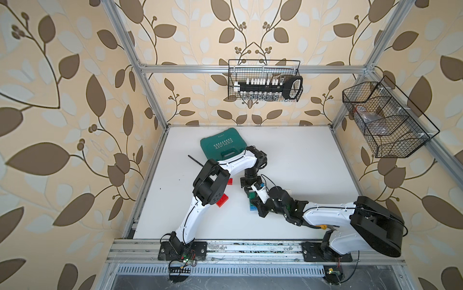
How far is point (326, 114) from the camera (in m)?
1.188
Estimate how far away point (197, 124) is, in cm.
126.0
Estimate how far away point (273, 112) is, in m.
1.173
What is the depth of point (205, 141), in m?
1.083
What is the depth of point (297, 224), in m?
0.630
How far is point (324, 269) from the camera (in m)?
0.714
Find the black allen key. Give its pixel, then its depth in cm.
(201, 164), 103.5 cm
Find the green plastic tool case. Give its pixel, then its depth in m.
(225, 144), 1.065 m
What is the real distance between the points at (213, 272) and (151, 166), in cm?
68.2
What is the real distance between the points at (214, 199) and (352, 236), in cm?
43.7
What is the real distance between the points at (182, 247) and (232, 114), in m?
0.810
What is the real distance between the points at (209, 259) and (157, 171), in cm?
55.5
